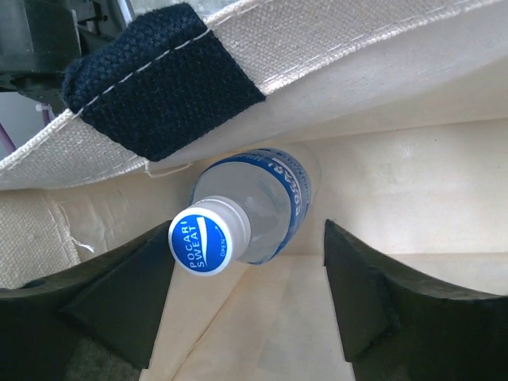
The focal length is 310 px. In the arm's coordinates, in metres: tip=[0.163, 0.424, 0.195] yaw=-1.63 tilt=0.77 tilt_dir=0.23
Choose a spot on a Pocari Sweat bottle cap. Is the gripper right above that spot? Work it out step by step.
Pocari Sweat bottle cap: pixel (210, 232)
Going straight down, the gripper lands at: (248, 227)
Offset right in the picture ≈ -0.005 m
Offset up in the picture ≈ 0.006 m
Picture right, in the arm's axes = (cos(yaw), sin(yaw)) = (cos(-1.63), sin(-1.63)) = (-0.059, -0.998)
Picture up, in the arm's axes = (-sin(yaw), cos(yaw)) = (0.998, -0.059)
Move = offset right · picture right + offset up · picture up = -0.005 · (-0.059, -0.998) + 0.006 · (0.998, -0.059) = (0.006, 0.005) m
New position = tip + move = (0.163, 0.424) + (0.006, 0.005) = (0.169, 0.429) m
Distance to move = √(0.006² + 0.005²) = 0.008 m
Lined up (within 0.02 m)? 0.008 < 0.02, so yes
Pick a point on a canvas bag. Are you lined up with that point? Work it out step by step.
Canvas bag: pixel (409, 190)
Going straight down, the gripper lands at: (248, 227)
Offset right in the picture ≈ 0.100 m
Offset up in the picture ≈ -0.003 m
Picture right, in the arm's axes = (cos(yaw), sin(yaw)) = (cos(-1.63), sin(-1.63)) = (-0.059, -0.998)
Picture up, in the arm's axes = (-sin(yaw), cos(yaw)) = (0.998, -0.059)
Move = offset right · picture right + offset up · picture up = 0.100 · (-0.059, -0.998) + (-0.003) · (0.998, -0.059) = (-0.009, -0.100) m
New position = tip + move = (0.163, 0.424) + (-0.009, -0.100) = (0.154, 0.324) m
Distance to move = √((-0.009)² + (-0.100)²) = 0.100 m
Lined up (within 0.02 m)? 0.100 ≥ 0.02, so no
